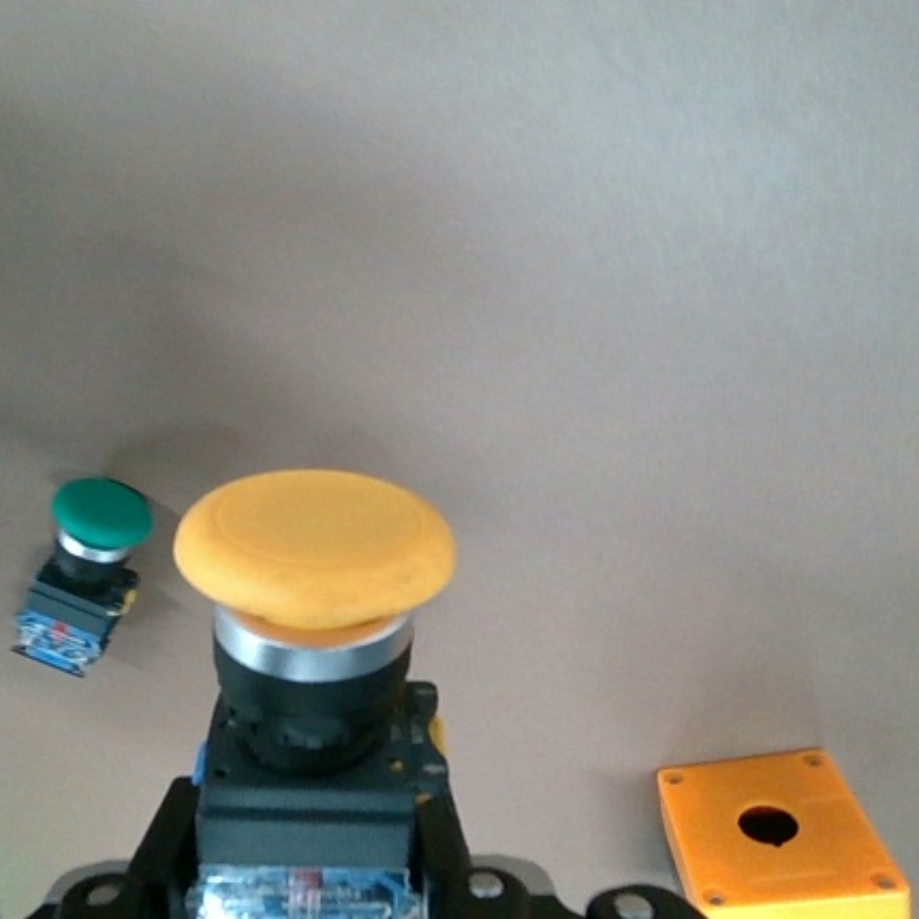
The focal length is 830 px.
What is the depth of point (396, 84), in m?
0.26
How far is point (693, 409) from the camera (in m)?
0.30
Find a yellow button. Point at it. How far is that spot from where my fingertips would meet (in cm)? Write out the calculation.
Where the fingertips would meet: pixel (309, 817), depth ≈ 16.4 cm
Yellow button: pixel (308, 550), depth ≈ 11.1 cm
Forward = object depth - fingertip depth = 11.1 - 16.4 = -5.3 cm
Right of the fingertips ≈ 0.3 cm
Down from the fingertips ≈ -5.5 cm
Straight-line distance = √(forward² + right² + down²) = √((-5.3)² + 0.3² + (-5.5)²) = 7.6 cm
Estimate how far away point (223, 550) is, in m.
0.11
